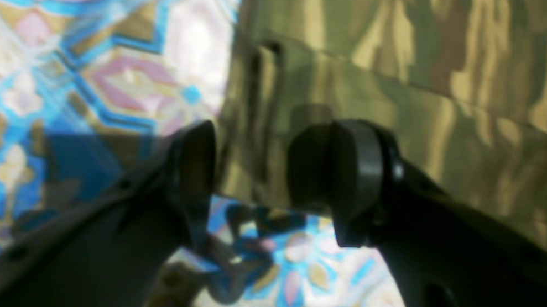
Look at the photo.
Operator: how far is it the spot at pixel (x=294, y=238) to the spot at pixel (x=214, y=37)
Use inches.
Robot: approximately 4.1 in
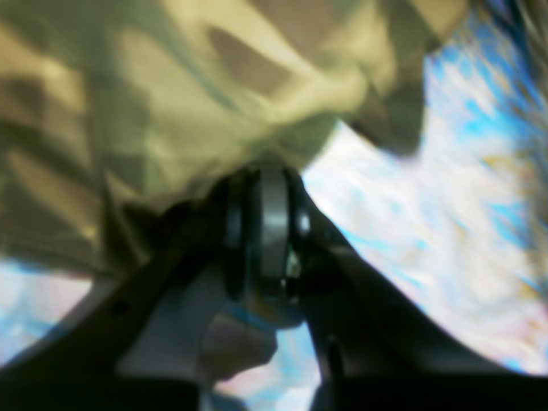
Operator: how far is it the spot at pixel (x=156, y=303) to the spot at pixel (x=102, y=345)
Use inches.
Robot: approximately 0.5 in
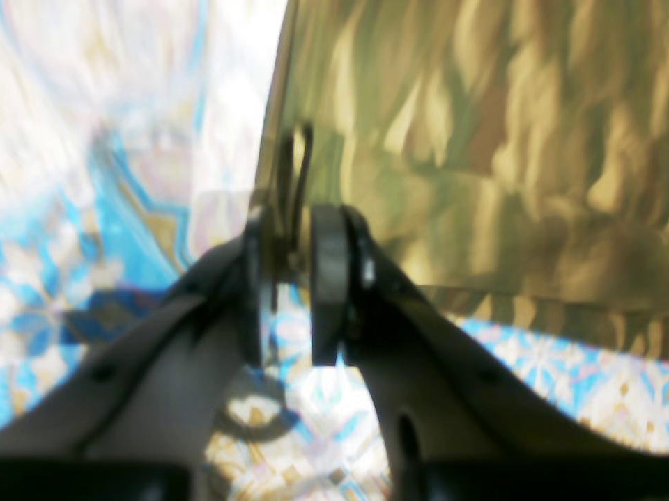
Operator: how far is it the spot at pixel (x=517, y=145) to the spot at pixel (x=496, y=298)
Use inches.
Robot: approximately 3.5 in
